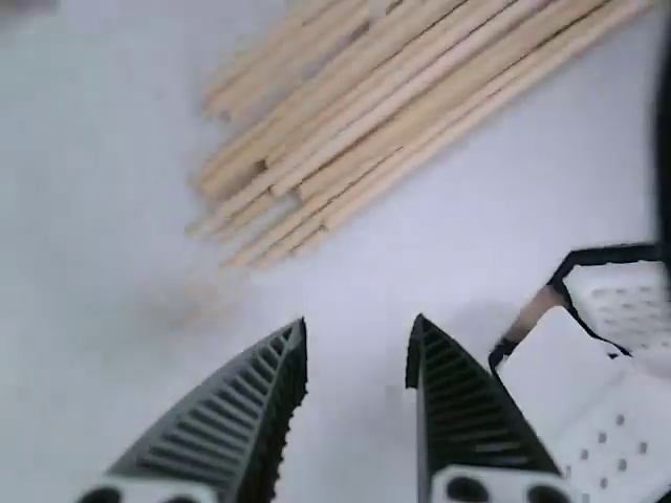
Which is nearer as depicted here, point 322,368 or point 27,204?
point 27,204

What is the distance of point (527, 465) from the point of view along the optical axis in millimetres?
80

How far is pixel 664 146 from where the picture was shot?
201 millimetres

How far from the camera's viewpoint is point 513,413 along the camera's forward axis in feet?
0.302

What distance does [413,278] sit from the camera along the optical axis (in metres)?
0.217

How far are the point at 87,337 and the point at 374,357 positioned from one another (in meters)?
0.133

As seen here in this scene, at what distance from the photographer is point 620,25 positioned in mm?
178

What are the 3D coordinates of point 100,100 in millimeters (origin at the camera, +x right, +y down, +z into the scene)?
(-83, -54, 169)

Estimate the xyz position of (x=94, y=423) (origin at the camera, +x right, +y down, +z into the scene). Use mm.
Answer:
(-118, 85, 235)

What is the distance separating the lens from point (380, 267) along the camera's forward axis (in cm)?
21.3

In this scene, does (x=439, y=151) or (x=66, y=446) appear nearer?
(x=439, y=151)

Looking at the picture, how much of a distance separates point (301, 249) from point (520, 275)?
0.104 metres

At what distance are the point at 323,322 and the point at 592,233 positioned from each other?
0.425ft

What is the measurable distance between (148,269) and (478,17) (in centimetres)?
16.2

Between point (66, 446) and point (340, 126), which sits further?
point (66, 446)

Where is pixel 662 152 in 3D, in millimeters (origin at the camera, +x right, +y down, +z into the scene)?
(140, -43, 202)

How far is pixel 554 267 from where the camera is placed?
223mm

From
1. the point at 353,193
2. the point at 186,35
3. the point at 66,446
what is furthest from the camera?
the point at 66,446

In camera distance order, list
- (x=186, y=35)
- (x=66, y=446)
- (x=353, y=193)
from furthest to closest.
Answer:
(x=66, y=446) → (x=353, y=193) → (x=186, y=35)

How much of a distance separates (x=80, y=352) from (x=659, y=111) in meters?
0.270

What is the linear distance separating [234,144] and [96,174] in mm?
53

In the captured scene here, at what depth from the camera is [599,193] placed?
0.208 m

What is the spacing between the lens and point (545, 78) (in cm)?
18.5
